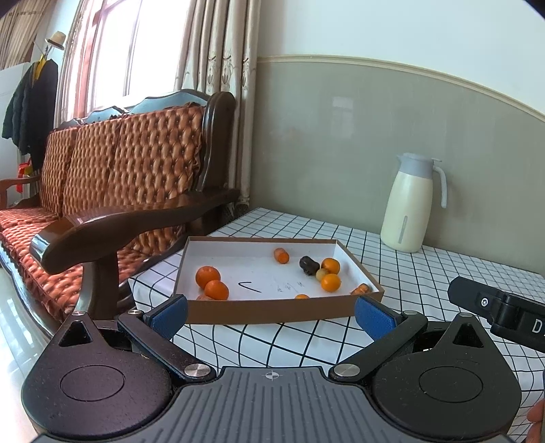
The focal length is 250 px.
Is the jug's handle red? No, the jug's handle is grey.
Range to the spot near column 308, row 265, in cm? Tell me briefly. About 49.2 cm.
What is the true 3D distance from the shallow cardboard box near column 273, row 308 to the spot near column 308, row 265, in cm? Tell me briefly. Approximately 16.4 cm.
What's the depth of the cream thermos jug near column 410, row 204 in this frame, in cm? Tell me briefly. 60.8 cm from the camera.
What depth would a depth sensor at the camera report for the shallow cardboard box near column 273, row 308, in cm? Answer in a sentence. It's 35.2 cm away.
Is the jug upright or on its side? Upright
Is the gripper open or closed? Open
